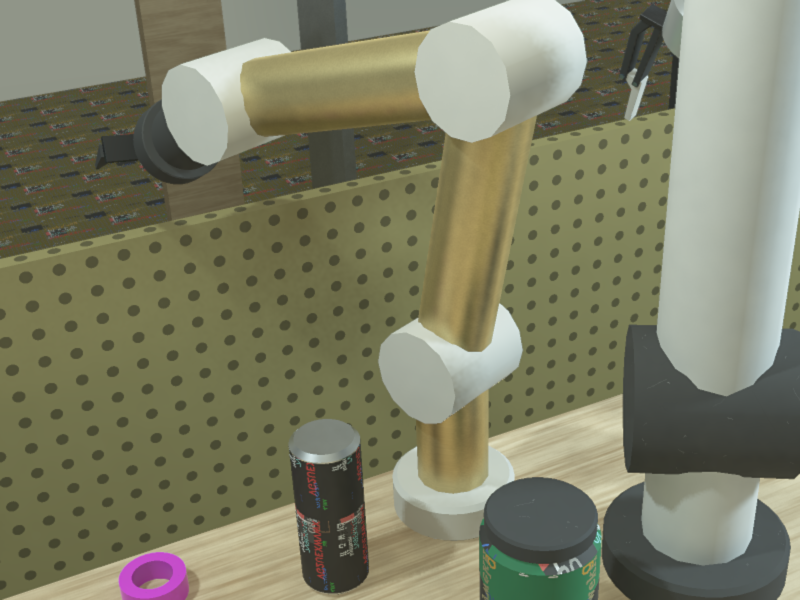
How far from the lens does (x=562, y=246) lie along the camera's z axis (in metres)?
1.310

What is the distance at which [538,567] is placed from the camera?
73.5 centimetres

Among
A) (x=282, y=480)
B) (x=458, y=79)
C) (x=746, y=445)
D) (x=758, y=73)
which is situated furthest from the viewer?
(x=282, y=480)

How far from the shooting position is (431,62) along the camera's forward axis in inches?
28.70

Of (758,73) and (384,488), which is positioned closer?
(758,73)

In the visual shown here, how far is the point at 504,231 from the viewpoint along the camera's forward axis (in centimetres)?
79.5

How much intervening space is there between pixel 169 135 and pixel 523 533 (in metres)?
0.443

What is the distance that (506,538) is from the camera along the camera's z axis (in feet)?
2.420

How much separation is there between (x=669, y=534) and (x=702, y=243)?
0.243m

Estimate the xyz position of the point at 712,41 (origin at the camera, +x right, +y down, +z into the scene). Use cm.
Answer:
(18.2, -15.1, 65.6)

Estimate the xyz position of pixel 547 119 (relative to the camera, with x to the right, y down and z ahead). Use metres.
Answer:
(0.575, -0.703, 4.385)

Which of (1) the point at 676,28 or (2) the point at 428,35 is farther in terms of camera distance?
(1) the point at 676,28

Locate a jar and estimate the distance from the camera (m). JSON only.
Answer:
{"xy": [539, 542], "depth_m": 0.732}

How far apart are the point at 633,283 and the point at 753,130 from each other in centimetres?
72.7

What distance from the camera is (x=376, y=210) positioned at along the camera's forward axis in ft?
3.858

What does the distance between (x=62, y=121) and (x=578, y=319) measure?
367.1 centimetres

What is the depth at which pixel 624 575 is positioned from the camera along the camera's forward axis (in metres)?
0.847

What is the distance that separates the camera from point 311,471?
81.3 centimetres
